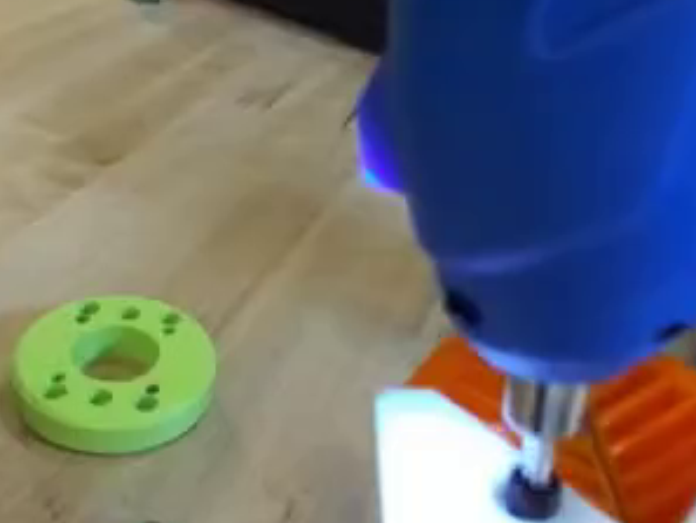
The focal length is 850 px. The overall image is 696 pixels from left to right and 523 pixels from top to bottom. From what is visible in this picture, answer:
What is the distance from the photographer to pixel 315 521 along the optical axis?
35.0 centimetres

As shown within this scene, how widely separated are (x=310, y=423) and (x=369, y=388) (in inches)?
1.59

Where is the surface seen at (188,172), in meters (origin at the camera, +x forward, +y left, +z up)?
(0.571, 0.107, 0.059)

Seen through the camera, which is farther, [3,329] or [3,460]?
[3,329]

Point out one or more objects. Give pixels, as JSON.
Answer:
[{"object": "blue screwdriver", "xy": [605, 85]}]

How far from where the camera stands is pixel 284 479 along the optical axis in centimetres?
36.6

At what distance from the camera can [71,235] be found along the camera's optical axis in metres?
0.489

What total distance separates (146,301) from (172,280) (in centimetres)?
5.3

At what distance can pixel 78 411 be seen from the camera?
354mm

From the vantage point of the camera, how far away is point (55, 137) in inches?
22.90

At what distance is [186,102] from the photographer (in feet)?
2.160

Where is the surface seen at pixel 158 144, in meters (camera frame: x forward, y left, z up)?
(0.595, 0.132, 0.081)

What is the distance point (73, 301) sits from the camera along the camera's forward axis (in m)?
0.442

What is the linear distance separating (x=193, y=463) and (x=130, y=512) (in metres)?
0.036

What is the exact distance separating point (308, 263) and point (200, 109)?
0.208 m

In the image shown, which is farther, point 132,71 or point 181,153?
point 132,71

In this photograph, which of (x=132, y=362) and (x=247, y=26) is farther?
(x=247, y=26)

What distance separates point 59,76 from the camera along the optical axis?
65.9 centimetres
